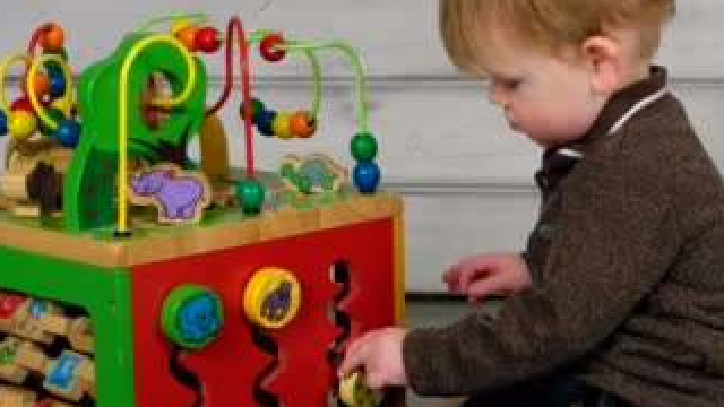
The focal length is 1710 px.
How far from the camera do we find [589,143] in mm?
1455

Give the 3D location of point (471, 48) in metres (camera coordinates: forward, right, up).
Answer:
(1.44, 0.09, 0.13)

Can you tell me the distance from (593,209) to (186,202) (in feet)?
1.09

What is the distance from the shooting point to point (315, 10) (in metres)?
2.43

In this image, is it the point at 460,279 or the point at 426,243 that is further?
the point at 426,243

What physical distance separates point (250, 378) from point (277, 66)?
41.9 inches

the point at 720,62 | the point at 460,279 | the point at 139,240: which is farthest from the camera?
the point at 720,62

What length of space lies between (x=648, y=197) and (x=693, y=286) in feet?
0.31

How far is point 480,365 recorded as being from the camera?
4.66 ft

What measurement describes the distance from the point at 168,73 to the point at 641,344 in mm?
459

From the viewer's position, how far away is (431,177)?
8.08 feet

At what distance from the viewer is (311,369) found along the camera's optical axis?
1.49 m

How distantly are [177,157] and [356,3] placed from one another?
39.3 inches

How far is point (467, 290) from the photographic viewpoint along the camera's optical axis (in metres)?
1.69

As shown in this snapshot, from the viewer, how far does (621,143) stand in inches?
56.1

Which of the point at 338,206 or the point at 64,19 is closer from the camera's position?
the point at 338,206

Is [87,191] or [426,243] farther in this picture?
[426,243]

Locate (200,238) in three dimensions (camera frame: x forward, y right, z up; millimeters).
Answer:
(1373, -129, -28)

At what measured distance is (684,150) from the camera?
1.43 metres

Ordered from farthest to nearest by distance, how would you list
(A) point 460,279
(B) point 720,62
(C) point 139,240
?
(B) point 720,62 → (A) point 460,279 → (C) point 139,240

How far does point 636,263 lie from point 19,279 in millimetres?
502

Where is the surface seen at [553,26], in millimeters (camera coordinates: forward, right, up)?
(1404, 157, 146)

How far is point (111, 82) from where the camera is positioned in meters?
1.39
